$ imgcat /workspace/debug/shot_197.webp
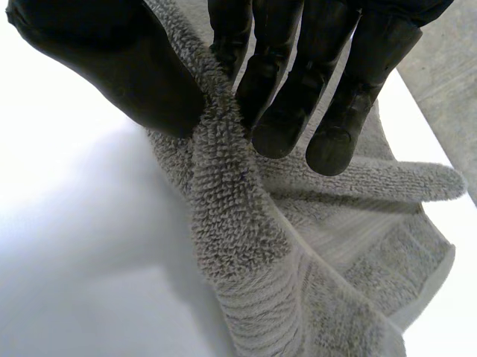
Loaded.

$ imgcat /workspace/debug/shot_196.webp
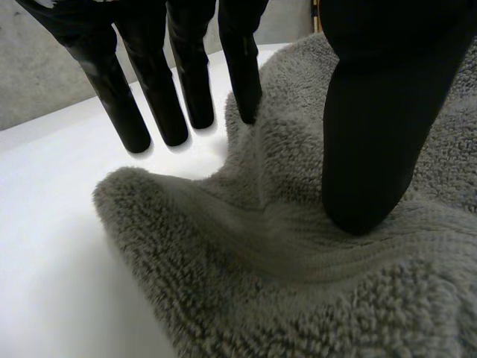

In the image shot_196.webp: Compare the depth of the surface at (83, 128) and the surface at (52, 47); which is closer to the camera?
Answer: The surface at (83, 128) is closer to the camera.
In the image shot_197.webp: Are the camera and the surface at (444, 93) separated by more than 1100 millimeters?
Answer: No.
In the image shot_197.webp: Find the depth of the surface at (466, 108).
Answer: I'd estimate 500 millimeters.
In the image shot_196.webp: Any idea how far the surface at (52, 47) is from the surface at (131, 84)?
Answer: It comes to 163 millimeters.
